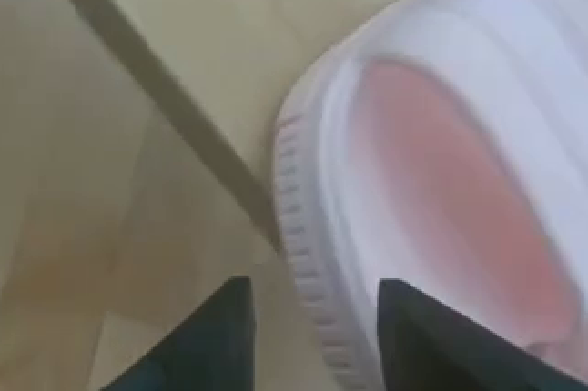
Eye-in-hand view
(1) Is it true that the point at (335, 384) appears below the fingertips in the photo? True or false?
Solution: True
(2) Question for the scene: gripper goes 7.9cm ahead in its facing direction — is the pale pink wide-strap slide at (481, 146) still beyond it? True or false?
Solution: False
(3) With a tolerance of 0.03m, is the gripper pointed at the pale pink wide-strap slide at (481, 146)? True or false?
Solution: False
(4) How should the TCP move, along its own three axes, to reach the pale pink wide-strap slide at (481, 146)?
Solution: Right 4.3cm, up 2.3cm and forward 3.8cm
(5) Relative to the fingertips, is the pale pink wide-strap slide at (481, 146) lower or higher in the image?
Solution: Higher
